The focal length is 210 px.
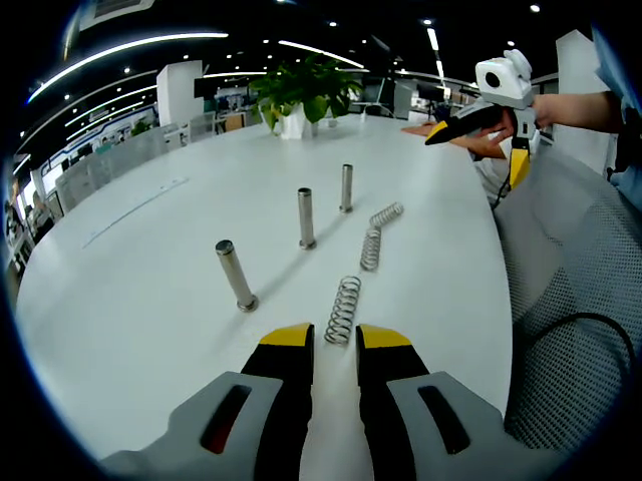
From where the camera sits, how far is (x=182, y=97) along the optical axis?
310.5 cm

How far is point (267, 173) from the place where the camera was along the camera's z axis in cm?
37.0

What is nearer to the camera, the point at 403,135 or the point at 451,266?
the point at 451,266

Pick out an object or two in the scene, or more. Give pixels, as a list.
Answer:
- mesh chair (582, 302)

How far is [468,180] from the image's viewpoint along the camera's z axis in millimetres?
381

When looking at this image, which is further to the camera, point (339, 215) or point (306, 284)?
point (339, 215)

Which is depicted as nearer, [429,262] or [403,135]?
[429,262]

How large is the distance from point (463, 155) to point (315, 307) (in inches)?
28.93

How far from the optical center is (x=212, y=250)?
7.69 inches

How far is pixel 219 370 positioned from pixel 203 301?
2.48 inches

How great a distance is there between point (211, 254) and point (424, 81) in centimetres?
640.3

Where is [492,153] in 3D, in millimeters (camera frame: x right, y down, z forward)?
(740, -369, 715)

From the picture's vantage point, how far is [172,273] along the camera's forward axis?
0.165m

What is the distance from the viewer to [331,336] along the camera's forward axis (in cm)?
12.5

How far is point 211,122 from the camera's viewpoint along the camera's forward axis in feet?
8.085

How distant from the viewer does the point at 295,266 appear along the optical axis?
181 millimetres

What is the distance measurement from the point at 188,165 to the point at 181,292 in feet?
1.596

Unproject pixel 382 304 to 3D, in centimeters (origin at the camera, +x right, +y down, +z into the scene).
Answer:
(3.9, 5.2, 14.9)
